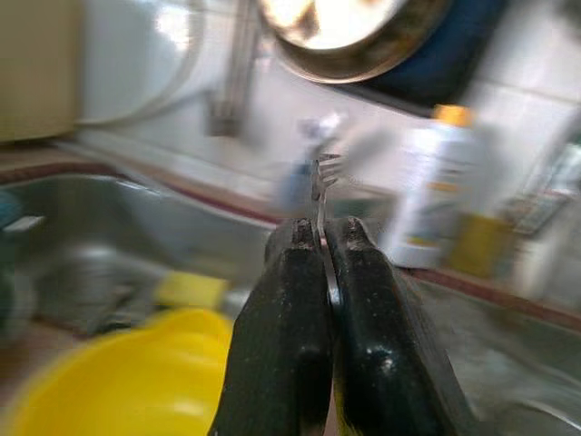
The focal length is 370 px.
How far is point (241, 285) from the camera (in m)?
0.587
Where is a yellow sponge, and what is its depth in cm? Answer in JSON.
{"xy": [180, 288], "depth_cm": 57.0}
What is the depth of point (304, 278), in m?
0.067
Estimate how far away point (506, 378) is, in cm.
49.1
